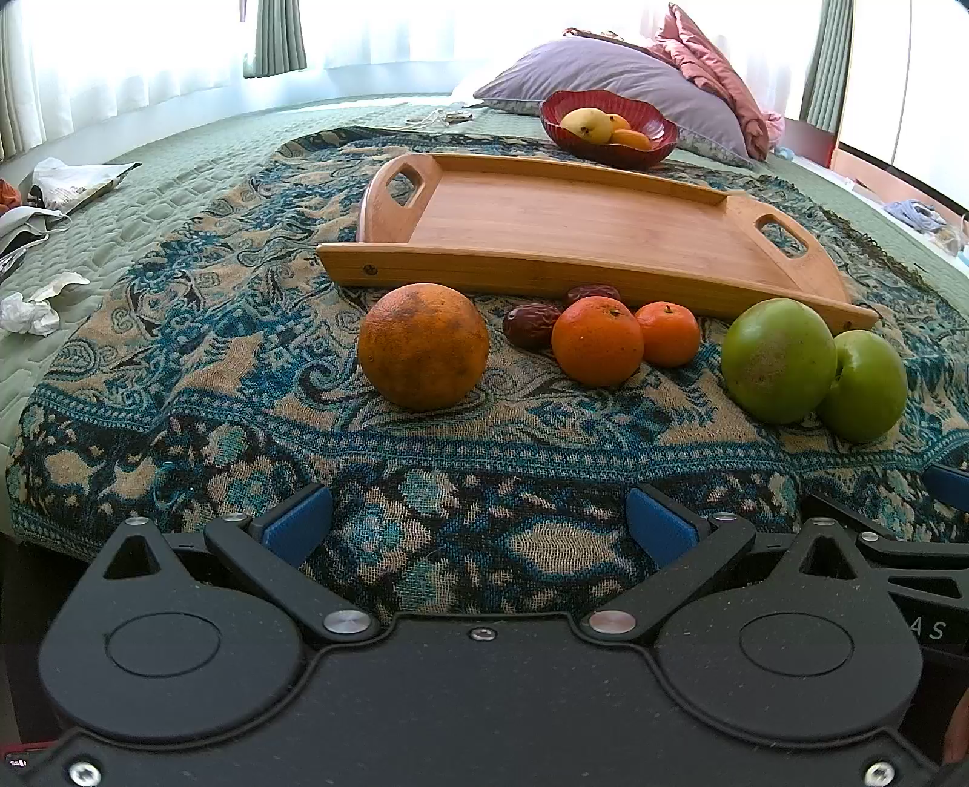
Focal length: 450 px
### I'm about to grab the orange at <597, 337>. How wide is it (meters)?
It's about 0.039 m across.

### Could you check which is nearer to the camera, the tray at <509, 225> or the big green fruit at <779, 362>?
The big green fruit is the nearer one.

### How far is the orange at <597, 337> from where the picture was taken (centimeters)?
Somewhere near 18.2 cm.

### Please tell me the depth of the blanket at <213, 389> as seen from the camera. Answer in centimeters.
I'd estimate 16.9 cm.

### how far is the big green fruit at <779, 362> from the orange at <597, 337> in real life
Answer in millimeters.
Around 82 mm, point to point.

